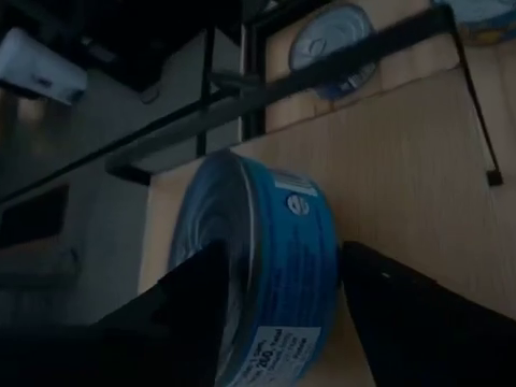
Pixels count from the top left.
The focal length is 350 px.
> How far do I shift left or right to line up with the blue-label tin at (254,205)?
The left-right offset of the blue-label tin at (254,205) with respect to the end effector is 1.2 centimeters left.
